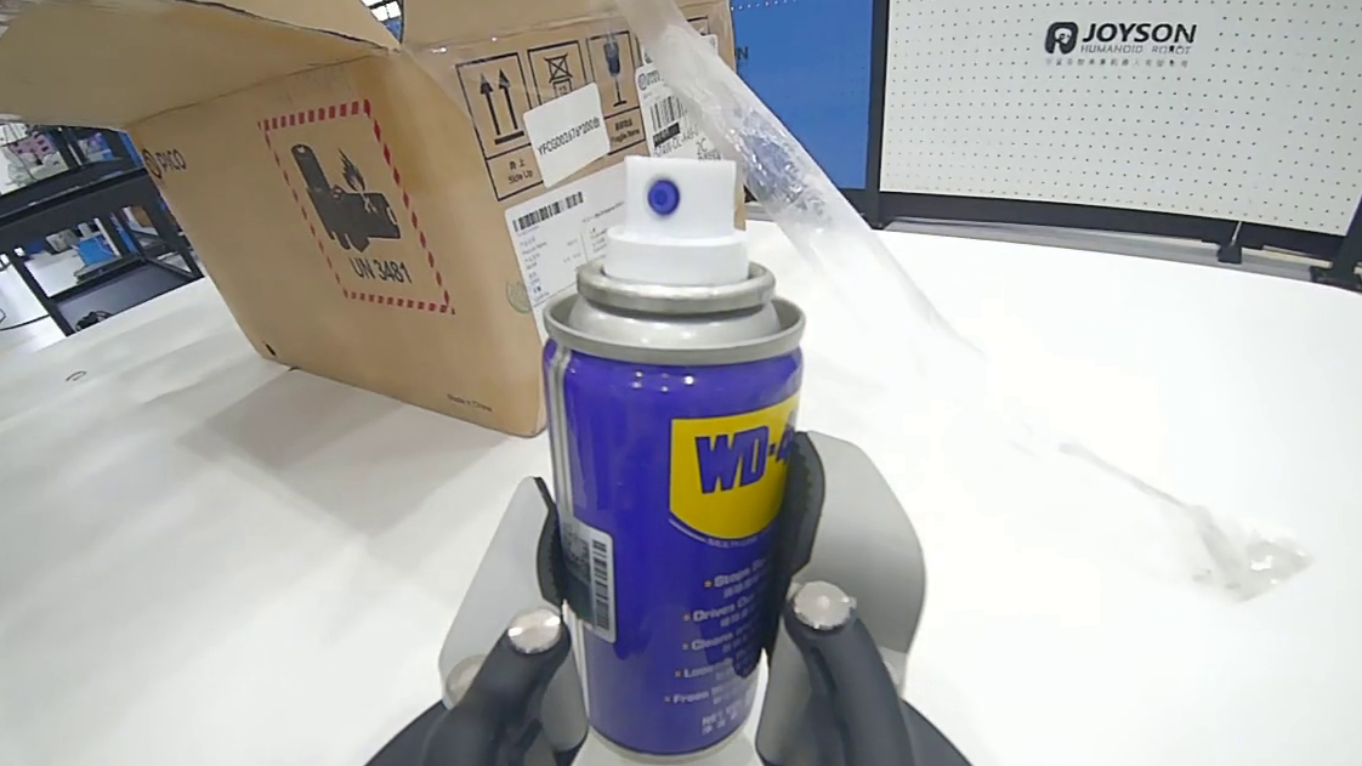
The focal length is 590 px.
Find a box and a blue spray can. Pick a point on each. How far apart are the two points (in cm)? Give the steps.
Box: pixel (352, 180), depth ≈ 24.7 cm
Blue spray can: pixel (670, 358), depth ≈ 8.3 cm
Offset in the image plane ≈ 18.1 cm
Depth offset = 24.7 − 8.3 = 16.4 cm
Distance = √(offset in the image plane² + depth offset²) = √(18.1² + 16.4²) = 24.4 cm
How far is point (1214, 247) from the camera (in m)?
1.677
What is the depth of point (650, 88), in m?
0.291
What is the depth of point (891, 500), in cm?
9.5
